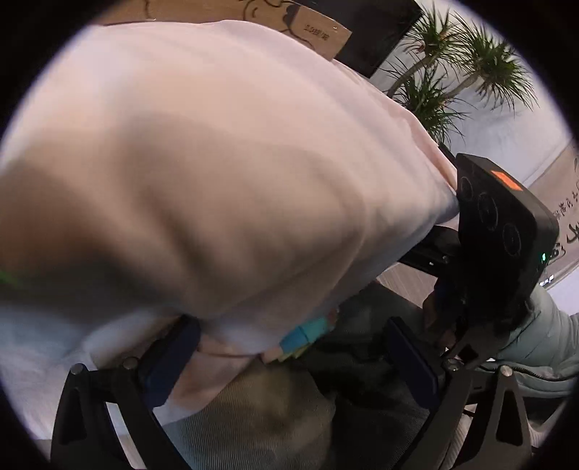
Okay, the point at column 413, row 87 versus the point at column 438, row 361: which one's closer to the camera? The point at column 438, row 361
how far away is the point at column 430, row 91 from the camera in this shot 34.3 inches
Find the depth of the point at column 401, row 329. 3.7 inches
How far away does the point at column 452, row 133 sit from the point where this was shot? 43.8 inches
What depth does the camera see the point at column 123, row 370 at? 2.2 inches
